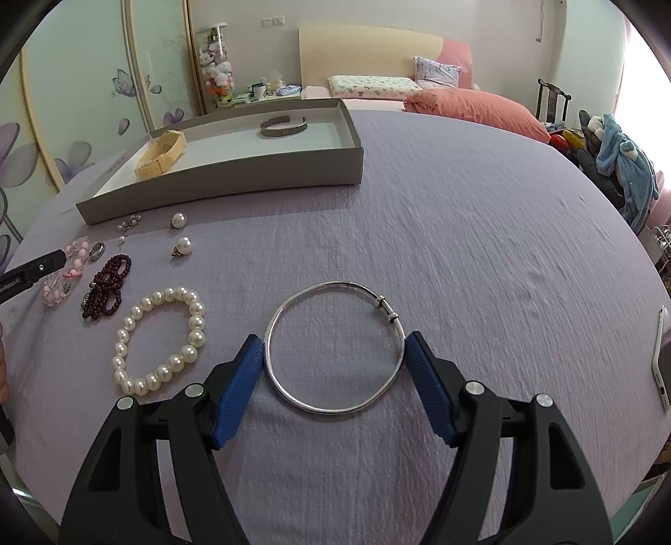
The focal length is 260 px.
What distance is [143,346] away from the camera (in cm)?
11.9

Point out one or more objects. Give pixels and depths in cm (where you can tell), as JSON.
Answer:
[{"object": "box", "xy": [235, 176], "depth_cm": 19.3}, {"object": "silver bangle", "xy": [336, 348]}]

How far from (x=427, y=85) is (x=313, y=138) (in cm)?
193.5

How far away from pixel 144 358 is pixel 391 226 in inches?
7.21

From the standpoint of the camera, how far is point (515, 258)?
0.159m

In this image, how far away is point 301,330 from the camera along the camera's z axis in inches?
5.09

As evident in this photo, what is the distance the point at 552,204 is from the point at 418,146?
0.589 ft

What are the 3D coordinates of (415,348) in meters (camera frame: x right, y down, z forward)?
(0.033, 0.031, 0.100)

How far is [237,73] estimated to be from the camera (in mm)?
1548

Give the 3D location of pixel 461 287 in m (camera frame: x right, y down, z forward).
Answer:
(0.076, 0.009, 0.144)

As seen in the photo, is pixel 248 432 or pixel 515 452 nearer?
pixel 515 452

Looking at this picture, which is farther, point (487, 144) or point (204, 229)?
point (487, 144)

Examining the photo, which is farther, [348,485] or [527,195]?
[527,195]

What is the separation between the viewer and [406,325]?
130 mm

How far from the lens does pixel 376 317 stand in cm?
13.3

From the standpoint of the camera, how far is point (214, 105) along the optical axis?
1.640 metres

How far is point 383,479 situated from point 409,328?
77 mm

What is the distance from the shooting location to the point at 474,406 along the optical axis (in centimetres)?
6.1
